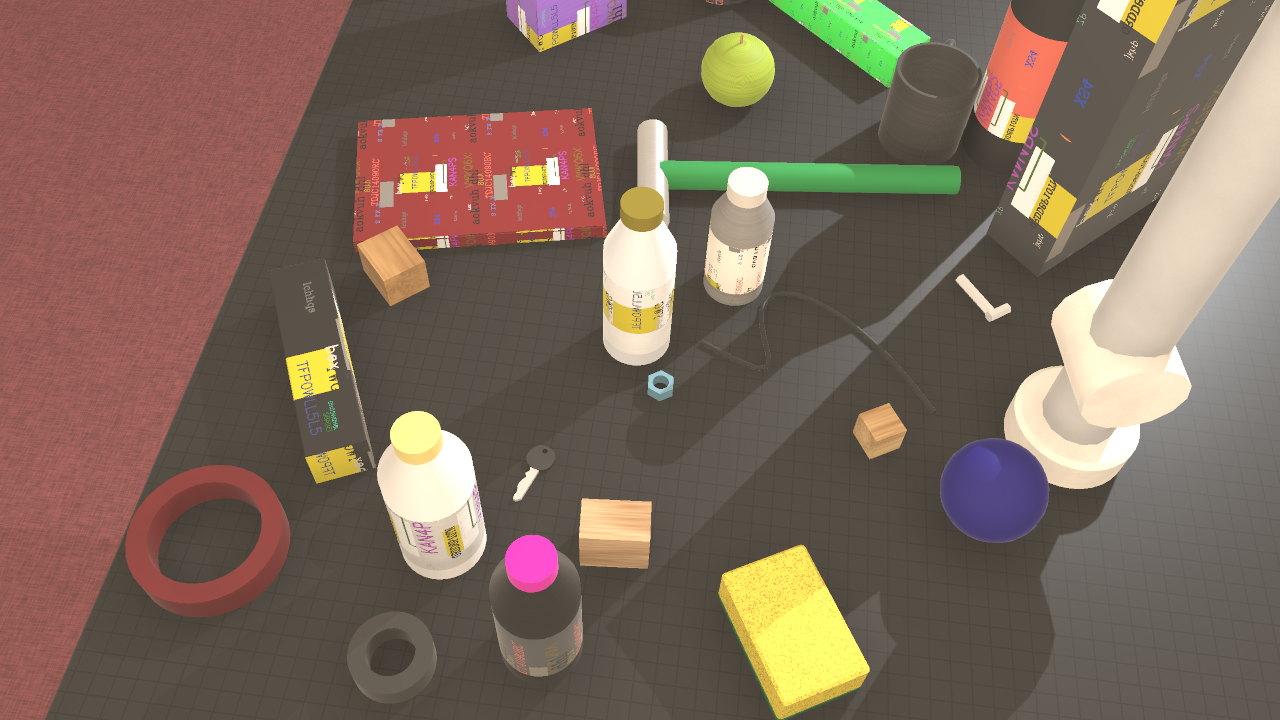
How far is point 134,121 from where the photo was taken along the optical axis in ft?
7.411

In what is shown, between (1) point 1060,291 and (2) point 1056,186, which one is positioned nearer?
(2) point 1056,186

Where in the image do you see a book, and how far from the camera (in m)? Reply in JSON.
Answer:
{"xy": [479, 179], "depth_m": 0.970}

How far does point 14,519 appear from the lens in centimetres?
175.4

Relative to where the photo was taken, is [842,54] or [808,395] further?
[842,54]

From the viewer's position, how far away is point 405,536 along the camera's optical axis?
2.387 ft

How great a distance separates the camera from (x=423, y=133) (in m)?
0.999

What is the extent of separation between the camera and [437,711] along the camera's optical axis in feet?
2.367

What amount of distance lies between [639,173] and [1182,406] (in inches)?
18.78

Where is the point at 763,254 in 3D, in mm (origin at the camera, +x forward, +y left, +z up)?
(875, -96, 82)

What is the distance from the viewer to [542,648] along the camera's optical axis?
0.681 metres

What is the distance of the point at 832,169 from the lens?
0.972 metres

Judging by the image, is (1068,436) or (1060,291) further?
(1060,291)

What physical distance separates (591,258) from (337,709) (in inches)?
16.14

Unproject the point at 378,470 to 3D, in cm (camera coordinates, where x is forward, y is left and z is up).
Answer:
(70.3, 16.4, -6.9)

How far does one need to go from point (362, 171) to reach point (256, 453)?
0.277m

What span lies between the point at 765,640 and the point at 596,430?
21.3 cm

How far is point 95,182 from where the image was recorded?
7.093 feet
